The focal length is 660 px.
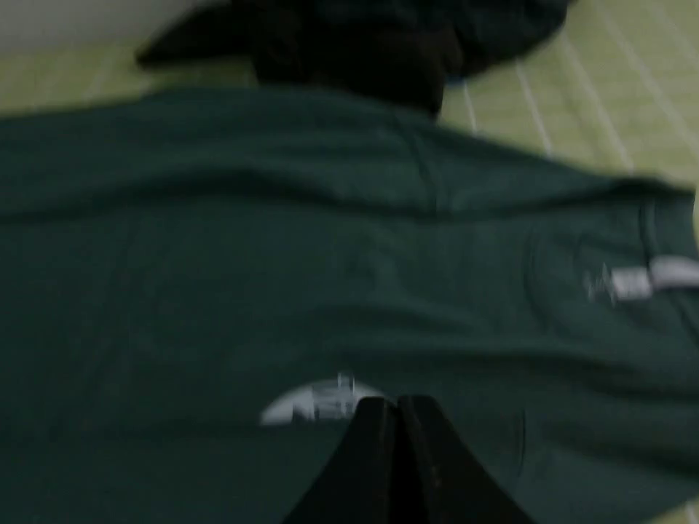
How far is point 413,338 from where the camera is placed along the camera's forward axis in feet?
1.23

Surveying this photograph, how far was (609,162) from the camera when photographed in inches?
19.24

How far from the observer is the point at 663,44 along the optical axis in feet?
2.02

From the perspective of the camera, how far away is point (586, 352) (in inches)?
13.83

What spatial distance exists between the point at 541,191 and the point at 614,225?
0.06m

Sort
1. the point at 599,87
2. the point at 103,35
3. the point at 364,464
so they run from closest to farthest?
1. the point at 364,464
2. the point at 599,87
3. the point at 103,35

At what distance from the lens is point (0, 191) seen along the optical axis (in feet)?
1.65

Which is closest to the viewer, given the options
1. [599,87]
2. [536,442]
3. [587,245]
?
[536,442]

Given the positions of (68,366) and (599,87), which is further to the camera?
(599,87)

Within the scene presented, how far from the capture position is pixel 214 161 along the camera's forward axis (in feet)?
1.57

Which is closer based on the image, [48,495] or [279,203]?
[48,495]

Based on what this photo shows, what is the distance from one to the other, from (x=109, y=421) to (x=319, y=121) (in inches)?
10.76

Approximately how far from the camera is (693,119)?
518mm

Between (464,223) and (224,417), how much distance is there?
0.20 meters

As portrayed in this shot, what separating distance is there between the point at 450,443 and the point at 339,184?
0.39 metres

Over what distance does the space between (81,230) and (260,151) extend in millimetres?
137

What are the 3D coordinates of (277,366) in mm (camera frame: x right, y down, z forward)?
(-41, 59, 372)

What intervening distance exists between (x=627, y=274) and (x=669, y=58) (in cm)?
29.9

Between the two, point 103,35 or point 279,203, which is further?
point 103,35

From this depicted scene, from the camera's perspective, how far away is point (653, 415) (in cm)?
32.4

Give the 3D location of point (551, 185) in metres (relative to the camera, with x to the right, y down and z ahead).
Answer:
(0.141, -0.053, 0.457)

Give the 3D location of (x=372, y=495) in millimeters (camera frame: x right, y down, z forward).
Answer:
(3, 29, 81)

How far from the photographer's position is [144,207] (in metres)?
0.48
